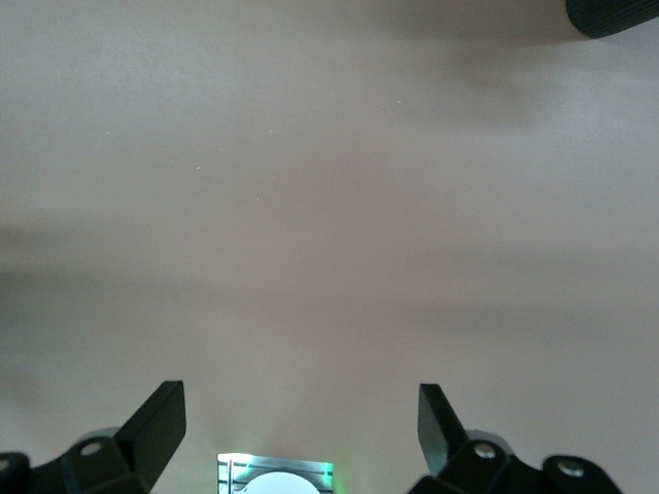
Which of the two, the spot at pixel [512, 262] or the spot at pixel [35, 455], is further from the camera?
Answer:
the spot at pixel [35, 455]
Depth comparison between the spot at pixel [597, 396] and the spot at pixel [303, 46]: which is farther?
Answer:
the spot at pixel [597, 396]
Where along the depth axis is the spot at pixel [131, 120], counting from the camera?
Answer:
21.1 in
